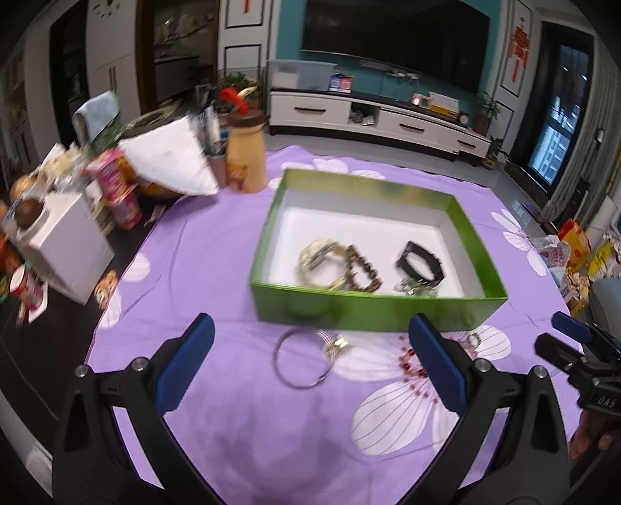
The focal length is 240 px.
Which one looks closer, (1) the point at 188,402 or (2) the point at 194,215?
(1) the point at 188,402

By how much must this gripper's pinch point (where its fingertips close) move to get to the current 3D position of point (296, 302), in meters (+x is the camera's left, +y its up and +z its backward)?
(0.012, -0.014, -0.075)

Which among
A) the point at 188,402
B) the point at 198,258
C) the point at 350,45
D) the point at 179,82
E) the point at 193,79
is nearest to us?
the point at 188,402

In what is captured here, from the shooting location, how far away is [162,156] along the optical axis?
0.34 m

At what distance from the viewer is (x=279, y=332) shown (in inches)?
9.28

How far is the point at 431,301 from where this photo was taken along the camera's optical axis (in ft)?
0.64

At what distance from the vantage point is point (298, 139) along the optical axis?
1726 millimetres

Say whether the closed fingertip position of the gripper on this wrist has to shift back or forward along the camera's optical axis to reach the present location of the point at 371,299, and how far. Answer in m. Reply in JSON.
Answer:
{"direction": "forward", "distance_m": 0.065}

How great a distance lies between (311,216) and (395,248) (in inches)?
5.41

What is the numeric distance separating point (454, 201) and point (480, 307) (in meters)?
0.19

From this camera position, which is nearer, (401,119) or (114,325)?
(114,325)

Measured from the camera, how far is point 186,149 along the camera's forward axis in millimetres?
363

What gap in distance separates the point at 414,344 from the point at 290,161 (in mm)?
476

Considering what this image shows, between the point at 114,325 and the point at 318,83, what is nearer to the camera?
the point at 114,325

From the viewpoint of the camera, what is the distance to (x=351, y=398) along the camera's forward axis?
19.2 cm

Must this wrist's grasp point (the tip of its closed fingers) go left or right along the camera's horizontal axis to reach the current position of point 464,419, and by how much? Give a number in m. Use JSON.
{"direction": "right", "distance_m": 0.042}

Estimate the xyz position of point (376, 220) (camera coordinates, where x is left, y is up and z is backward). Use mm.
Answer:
(-107, 42, -378)

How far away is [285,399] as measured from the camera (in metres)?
0.19

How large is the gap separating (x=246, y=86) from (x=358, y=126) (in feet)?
3.12

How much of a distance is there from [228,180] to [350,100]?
1549mm

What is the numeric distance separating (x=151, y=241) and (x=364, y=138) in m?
1.86

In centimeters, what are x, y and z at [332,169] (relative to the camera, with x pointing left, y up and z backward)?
(-4.7, 16.5, -49.6)

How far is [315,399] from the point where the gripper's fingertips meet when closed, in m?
0.12

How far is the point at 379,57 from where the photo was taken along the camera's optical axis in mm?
1446

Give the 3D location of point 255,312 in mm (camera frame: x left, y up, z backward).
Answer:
(60, -72, -249)

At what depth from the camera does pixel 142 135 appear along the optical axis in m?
0.34

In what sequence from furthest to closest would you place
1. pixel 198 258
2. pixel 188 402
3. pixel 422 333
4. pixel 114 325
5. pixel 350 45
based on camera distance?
pixel 350 45
pixel 198 258
pixel 114 325
pixel 188 402
pixel 422 333
